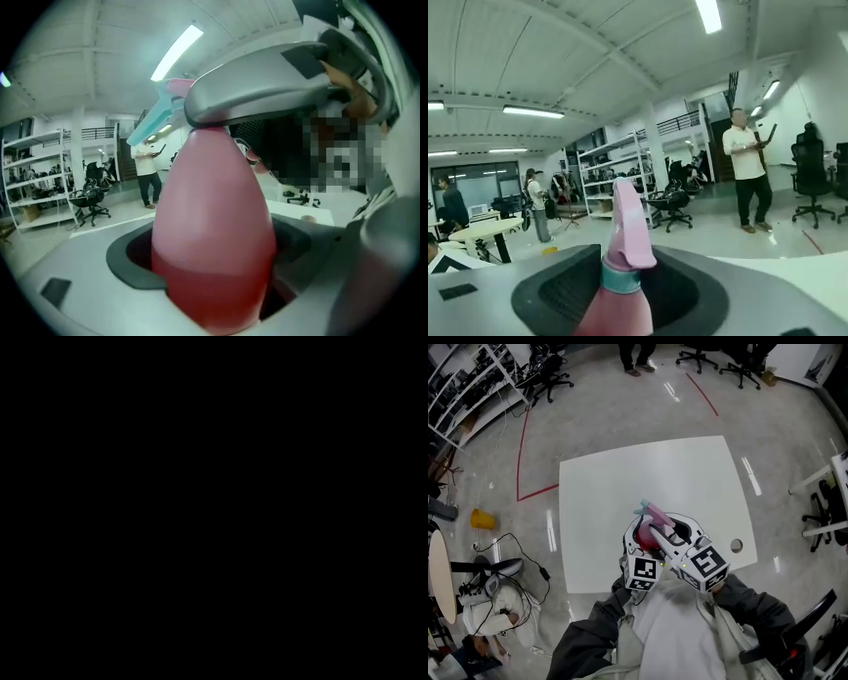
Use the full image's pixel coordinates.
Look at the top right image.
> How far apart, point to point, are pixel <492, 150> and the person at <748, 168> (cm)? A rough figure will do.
around 598 cm
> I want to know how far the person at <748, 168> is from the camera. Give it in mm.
around 1758 mm
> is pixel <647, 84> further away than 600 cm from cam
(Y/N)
N
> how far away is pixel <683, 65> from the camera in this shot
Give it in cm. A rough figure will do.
around 252 cm
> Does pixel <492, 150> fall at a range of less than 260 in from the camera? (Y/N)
Y
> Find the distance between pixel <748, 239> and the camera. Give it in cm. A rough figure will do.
around 158 cm
